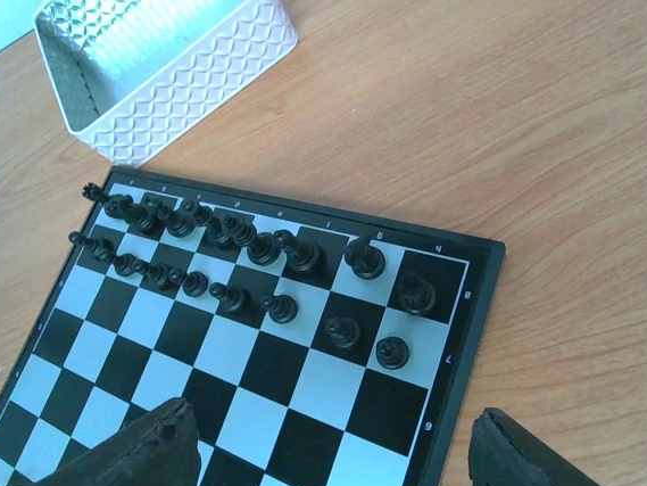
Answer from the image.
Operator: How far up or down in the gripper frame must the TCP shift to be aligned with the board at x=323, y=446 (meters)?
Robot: down 0.099 m
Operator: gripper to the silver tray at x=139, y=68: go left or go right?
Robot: left
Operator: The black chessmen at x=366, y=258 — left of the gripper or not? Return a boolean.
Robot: false
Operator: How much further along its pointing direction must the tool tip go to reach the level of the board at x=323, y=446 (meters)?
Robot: about 0.079 m
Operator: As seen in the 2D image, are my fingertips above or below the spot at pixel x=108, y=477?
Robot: above
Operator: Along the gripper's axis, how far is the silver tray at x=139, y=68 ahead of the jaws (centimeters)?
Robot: about 34.8 cm
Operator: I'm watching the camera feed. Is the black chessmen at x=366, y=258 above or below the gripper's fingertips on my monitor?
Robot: above
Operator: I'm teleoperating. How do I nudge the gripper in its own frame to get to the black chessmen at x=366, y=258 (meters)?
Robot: right 0.014 m, down 0.022 m, forward 0.124 m
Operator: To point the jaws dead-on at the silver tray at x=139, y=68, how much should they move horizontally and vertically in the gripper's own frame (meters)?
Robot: left 0.173 m, up 0.051 m
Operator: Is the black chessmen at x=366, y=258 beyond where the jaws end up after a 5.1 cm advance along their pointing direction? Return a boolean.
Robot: true
